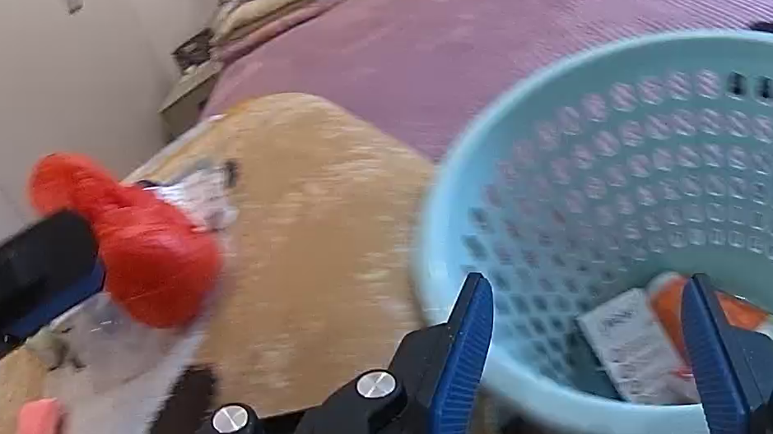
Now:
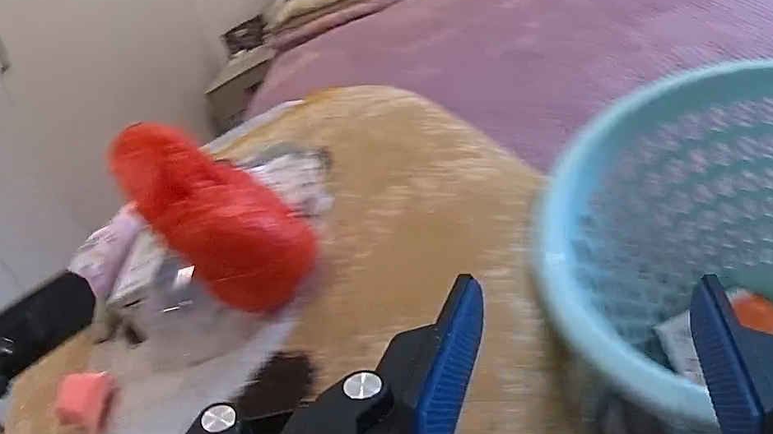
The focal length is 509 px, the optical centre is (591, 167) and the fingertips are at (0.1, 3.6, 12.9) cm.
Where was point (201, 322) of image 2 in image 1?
[128, 342]
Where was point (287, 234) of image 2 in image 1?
[186, 250]
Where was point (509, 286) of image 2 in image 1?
[385, 288]
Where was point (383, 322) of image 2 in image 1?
[273, 331]
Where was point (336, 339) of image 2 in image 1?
[233, 350]
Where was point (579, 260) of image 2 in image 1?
[472, 256]
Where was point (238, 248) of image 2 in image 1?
[142, 267]
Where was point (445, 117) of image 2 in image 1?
[346, 119]
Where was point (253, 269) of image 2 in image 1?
[158, 286]
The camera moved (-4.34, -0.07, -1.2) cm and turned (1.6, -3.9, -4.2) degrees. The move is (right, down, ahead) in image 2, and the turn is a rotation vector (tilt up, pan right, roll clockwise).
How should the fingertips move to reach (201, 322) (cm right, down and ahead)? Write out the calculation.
In image 1: (128, 342)
Lens distortion: too large to triangulate
Depth by eye ≈ 23.4 cm
Right of the camera ≈ -24.1 cm
Down from the camera ≈ 9.6 cm
Offset = (right, down, depth) - fingertips = (-24.1, 9.6, 23.4) - (0.1, 3.6, 12.9) = (-24.2, 6.0, 10.5) cm
Between the fingers? no
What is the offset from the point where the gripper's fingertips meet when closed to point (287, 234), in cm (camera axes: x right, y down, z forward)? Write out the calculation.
In image 1: (186, 250)
Lens distortion: too large to triangulate
Depth by eye ≈ 22.1 cm
Right of the camera ≈ -15.3 cm
Down from the camera ≈ 3.4 cm
Offset = (right, down, depth) - fingertips = (-15.3, 3.4, 22.1) - (0.1, 3.6, 12.9) = (-15.4, -0.2, 9.2) cm
Between the fingers? no
